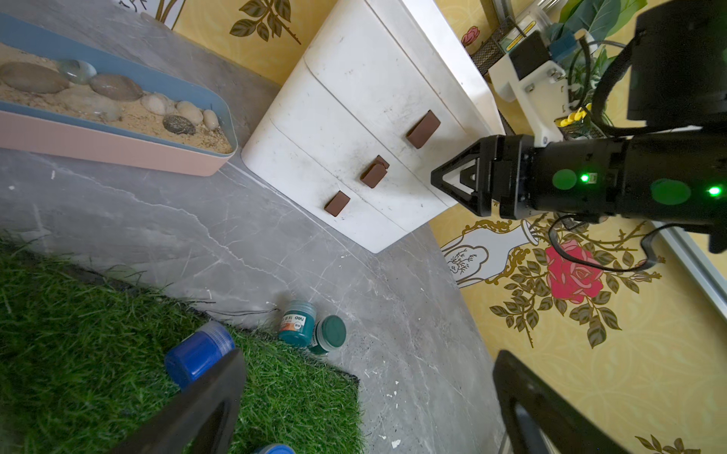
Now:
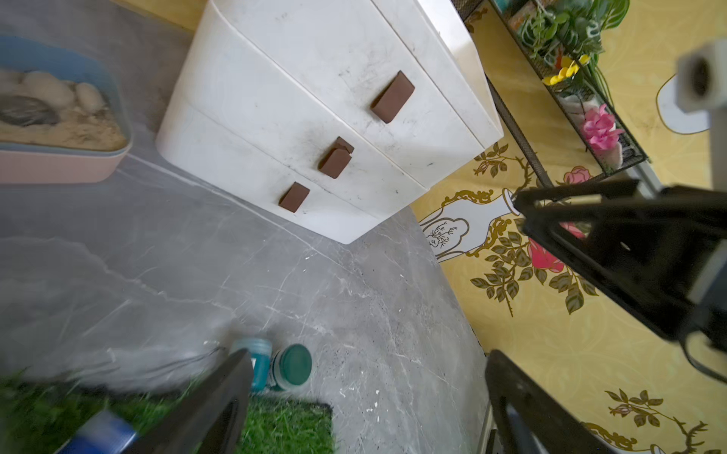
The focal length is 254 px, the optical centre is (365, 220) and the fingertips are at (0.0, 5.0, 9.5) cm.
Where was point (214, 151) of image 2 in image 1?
[284, 162]
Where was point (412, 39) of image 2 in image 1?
[440, 88]
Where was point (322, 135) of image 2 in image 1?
[366, 153]
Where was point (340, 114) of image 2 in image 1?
[381, 140]
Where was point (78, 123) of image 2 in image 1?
[204, 135]
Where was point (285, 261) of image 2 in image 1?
[326, 256]
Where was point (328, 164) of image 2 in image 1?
[368, 176]
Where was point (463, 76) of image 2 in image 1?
[480, 116]
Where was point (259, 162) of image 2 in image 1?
[315, 172]
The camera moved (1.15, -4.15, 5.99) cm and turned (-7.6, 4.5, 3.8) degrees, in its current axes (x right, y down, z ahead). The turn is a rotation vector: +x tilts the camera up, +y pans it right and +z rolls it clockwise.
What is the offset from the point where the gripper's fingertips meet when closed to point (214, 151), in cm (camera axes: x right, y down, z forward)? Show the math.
In image 1: (284, 162)
Lens distortion: small
Corrected for the turn = (284, 162) rotated by (7.6, -4.5, -3.8) degrees = (252, 130)
Parallax in x = 252 − 214 = 38 px
Pixels from centre = 252 − 365 = -113 px
Depth = (focal length × move right − pixels from centre × move ahead) / parallax = (254 × 1.15 − (-113) × 5.99) / 38 = (292.1 − (-676.87)) / 38 = 968.97 / 38 = 25.5 cm
Right of the camera ≈ -15.2 cm
Down from the camera ≈ -6.4 cm
From the fingertips = (right, down, depth) − fingertips = (-15.2, -6.4, 25.5) − (0.0, 5.0, 9.5) = (-15.2, -11.4, 16.0) cm
Between the fingers? no
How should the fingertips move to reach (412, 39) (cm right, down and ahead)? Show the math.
In image 1: (440, 88)
Lens distortion: small
Corrected for the turn = (440, 88) rotated by (7.6, -4.5, -3.8) degrees = (414, 40)
Parallax in x = 414 − 412 = 2 px, too small to triangulate
Estimated depth ≈ 19.2 cm
Right of the camera ≈ 3.6 cm
Down from the camera ≈ -12.8 cm
From the fingertips = (right, down, depth) − fingertips = (3.6, -12.8, 19.2) − (0.0, 5.0, 9.5) = (3.6, -17.8, 9.7) cm
Between the fingers? no
